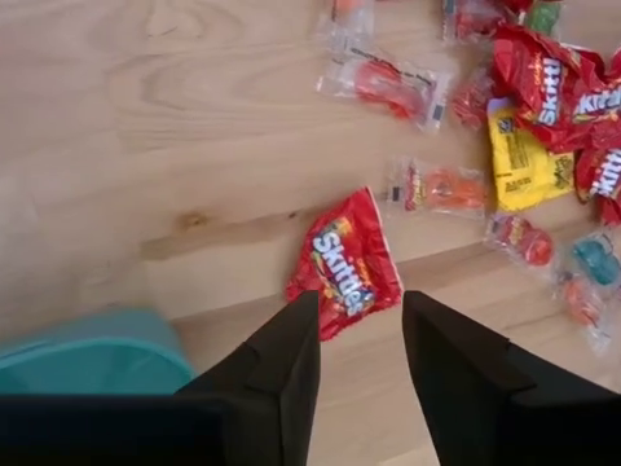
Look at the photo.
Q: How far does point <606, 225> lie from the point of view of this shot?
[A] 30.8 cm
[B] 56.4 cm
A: A
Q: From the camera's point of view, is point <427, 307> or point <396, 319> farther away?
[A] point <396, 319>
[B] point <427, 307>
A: A
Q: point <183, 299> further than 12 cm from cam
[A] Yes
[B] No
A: A
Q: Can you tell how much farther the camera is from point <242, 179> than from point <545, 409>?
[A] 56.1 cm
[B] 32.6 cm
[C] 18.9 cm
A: C
